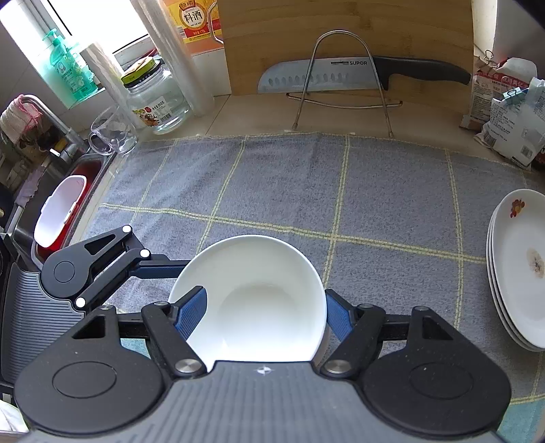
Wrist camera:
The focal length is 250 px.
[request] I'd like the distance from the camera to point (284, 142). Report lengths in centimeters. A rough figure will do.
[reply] 35
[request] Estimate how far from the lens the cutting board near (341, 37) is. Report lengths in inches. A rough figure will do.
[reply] 9
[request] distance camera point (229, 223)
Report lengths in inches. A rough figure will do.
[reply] 12
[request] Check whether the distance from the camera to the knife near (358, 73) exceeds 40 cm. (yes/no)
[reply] No.
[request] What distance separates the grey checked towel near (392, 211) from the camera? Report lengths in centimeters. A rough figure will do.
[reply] 26
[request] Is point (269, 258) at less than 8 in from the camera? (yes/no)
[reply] Yes.
